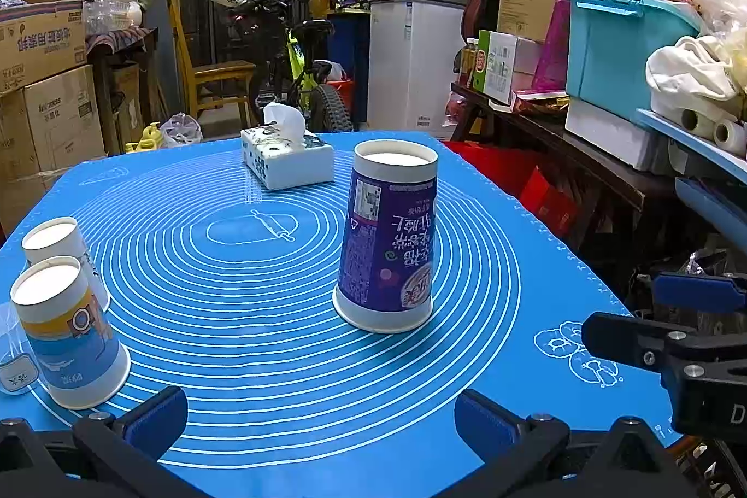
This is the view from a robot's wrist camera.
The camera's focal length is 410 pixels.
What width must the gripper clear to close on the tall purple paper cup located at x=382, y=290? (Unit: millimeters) about 62 millimetres
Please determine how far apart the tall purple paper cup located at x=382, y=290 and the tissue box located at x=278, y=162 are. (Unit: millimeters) about 267 millimetres
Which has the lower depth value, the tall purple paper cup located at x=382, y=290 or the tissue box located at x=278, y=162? the tall purple paper cup
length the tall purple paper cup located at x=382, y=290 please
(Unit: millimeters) about 140 millimetres
